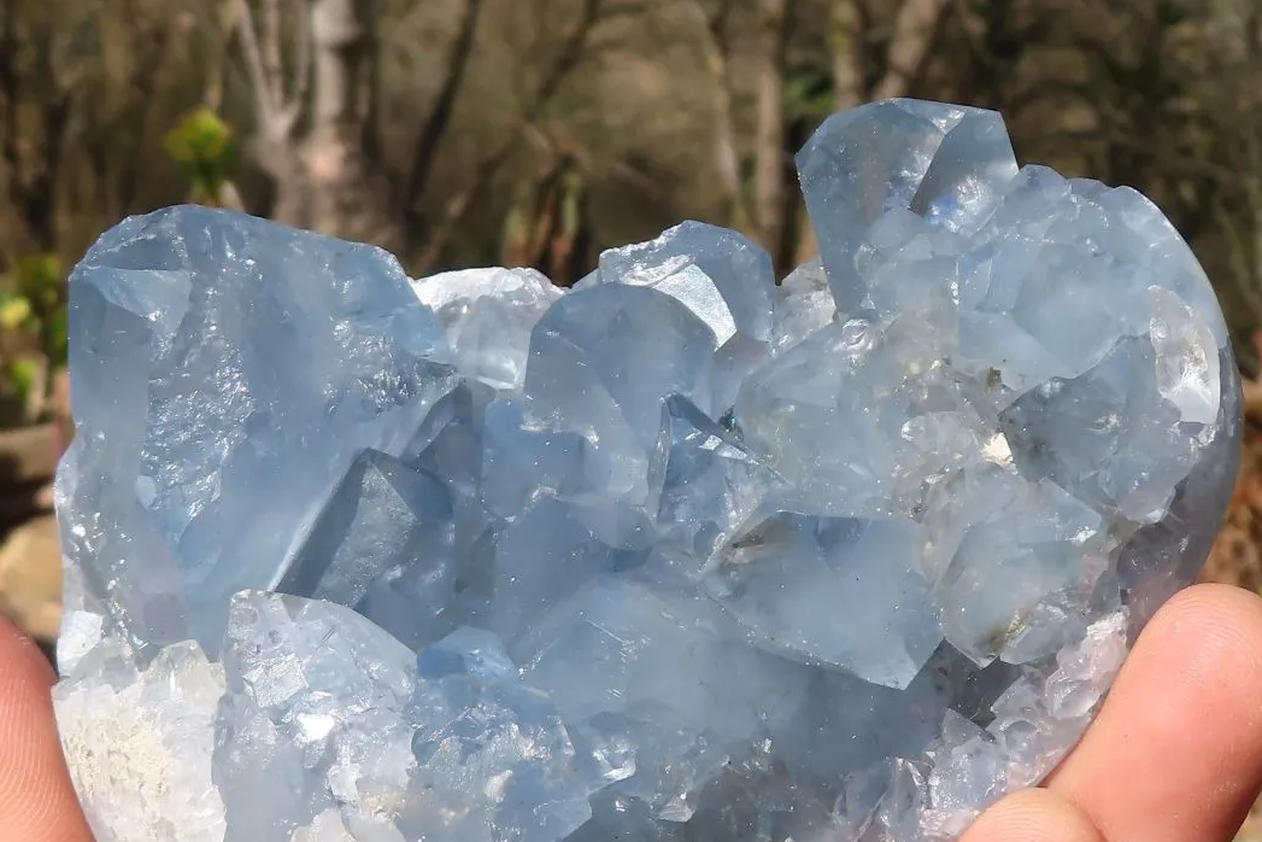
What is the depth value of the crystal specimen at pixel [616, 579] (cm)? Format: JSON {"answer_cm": 18.9}
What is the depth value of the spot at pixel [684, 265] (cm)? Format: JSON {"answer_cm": 20.0}
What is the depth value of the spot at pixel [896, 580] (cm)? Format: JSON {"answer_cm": 19.1}
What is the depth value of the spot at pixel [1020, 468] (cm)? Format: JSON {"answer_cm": 19.2}
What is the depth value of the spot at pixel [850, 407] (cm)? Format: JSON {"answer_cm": 19.5}
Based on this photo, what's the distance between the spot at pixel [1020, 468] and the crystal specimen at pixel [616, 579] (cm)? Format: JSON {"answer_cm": 3.6}
